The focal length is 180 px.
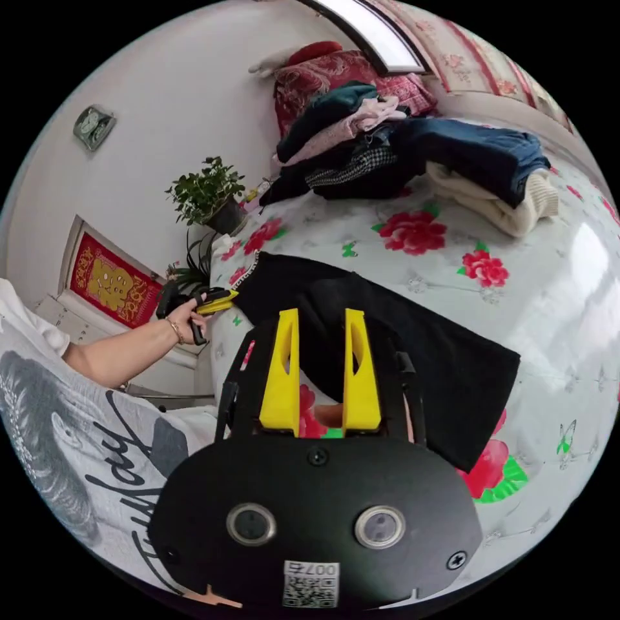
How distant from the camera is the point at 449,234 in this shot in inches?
10.68

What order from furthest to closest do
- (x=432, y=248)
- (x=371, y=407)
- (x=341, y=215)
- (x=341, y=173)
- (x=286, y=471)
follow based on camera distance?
(x=341, y=215) > (x=341, y=173) > (x=432, y=248) > (x=371, y=407) > (x=286, y=471)

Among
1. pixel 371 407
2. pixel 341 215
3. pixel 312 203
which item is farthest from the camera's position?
pixel 312 203

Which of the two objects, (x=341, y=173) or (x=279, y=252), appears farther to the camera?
(x=279, y=252)

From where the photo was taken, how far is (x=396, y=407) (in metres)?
0.06

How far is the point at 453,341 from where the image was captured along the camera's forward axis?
19.9 centimetres

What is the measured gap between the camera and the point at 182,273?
1.12m

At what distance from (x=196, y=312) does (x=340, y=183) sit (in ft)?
1.79

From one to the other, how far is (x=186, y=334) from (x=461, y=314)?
1.867 feet

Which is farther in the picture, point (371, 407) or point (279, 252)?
point (279, 252)

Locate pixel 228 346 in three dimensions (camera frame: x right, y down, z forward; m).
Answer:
(-0.217, 0.080, 0.441)

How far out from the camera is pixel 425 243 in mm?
292

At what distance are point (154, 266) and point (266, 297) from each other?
1265 mm

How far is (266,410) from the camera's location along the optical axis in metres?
0.06

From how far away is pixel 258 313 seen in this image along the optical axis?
428 mm

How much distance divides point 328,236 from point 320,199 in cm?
26.1

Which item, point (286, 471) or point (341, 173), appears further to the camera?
point (341, 173)

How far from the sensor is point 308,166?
426 mm

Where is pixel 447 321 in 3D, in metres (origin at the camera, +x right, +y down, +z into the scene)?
(0.193, 0.009, 0.214)

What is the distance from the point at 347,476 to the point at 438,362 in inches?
8.78

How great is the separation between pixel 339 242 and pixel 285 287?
170mm

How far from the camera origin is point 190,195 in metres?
0.67

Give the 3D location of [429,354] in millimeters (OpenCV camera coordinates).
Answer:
(157, 52, 208)
